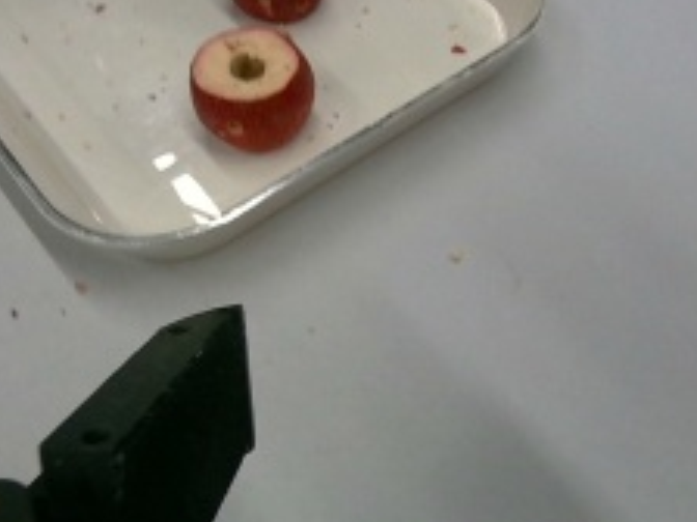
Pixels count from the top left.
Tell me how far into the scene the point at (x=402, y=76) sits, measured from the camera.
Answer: 7.8 in.
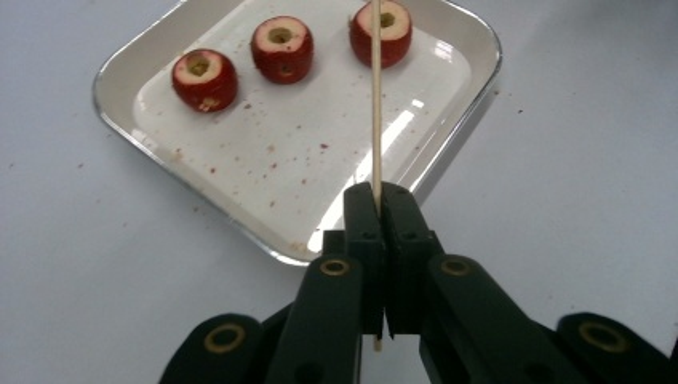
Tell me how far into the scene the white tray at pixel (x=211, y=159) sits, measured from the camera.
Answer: 6.2 in.
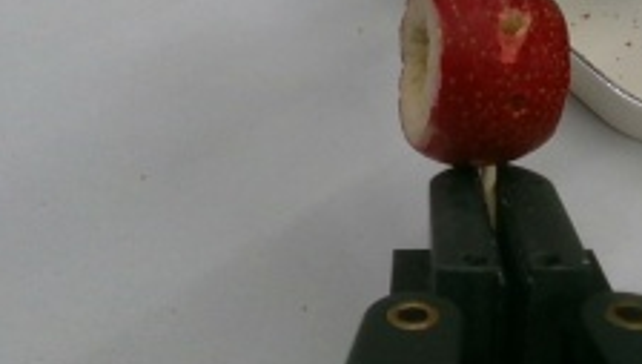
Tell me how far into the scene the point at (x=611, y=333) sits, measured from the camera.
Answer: 2.4 in.
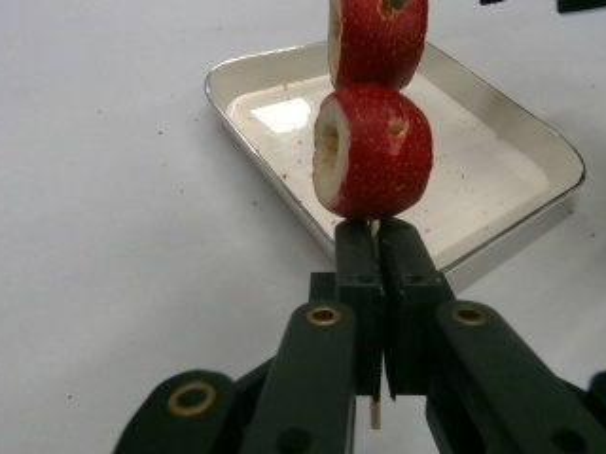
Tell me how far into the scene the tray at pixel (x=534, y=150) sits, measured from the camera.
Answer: 8.4 in.
